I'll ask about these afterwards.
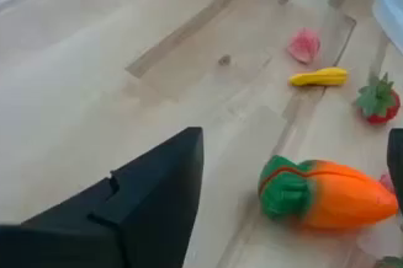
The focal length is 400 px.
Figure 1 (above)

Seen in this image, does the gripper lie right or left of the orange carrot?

left

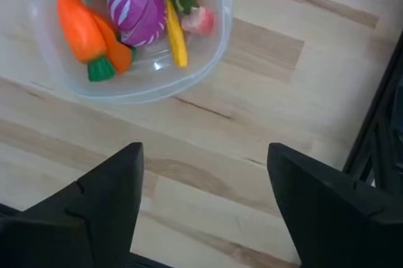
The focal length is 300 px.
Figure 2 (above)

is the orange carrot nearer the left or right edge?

left

